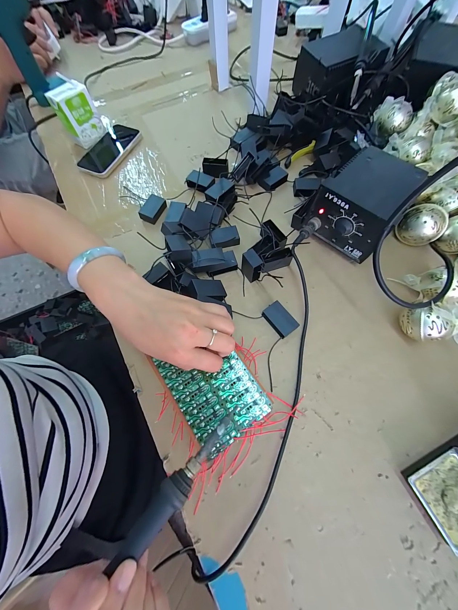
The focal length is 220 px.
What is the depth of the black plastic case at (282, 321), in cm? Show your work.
Endpoints: (268, 305), (291, 332)
Actual size: about 5.2 cm
Apparent size = sqrt((291 - 268)^2 + (332 - 305)^2) = 35 px
Depth = focal length * actual size / apparent size = 220 * 5.2 / 35 = 32.7 cm
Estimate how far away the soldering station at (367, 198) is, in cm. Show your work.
Endpoints: (393, 156), (328, 244)
Actual size: about 17.1 cm
Apparent size = sqrt((393 - 328)^2 + (244 - 156)^2) = 109 px
Depth = focal length * actual size / apparent size = 220 * 17.1 / 109 = 34.5 cm
